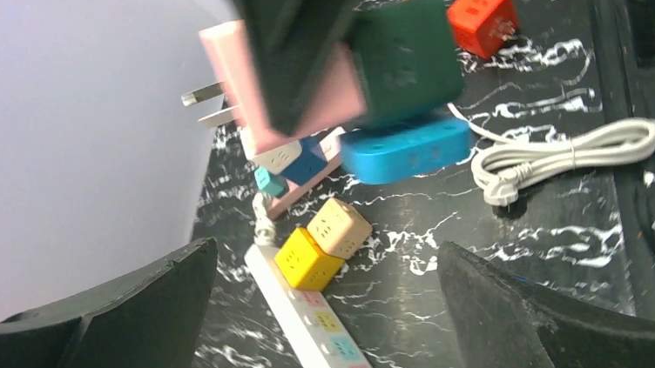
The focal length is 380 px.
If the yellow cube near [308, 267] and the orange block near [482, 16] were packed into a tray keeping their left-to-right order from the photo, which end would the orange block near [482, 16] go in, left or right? right
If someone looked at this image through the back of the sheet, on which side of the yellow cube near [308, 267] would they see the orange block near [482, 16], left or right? left
